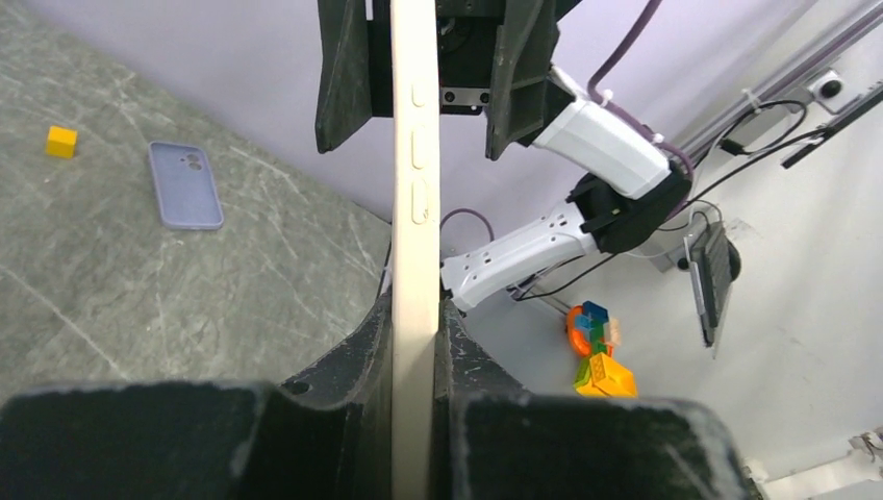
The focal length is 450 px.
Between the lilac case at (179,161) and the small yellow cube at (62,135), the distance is 13.7 cm.
